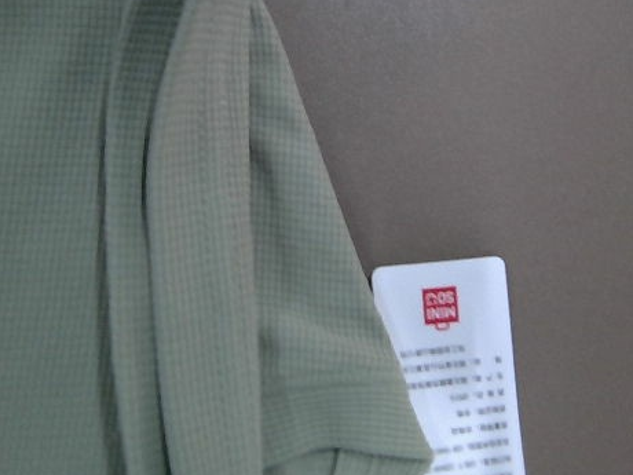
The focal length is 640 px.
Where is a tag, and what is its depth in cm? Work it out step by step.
Pixel: (443, 311)
Edges: (408, 382), (513, 372)
Size in pixels = √((513 − 408)² + (382 − 372)²) = 105 px
True size ≈ 3.2 cm
Depth = focal length × true size ÷ size in pixels = 640 × 3.2 ÷ 105 = 19.5 cm
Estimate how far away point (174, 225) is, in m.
0.167
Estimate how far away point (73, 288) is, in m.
0.167
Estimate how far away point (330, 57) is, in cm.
18.9
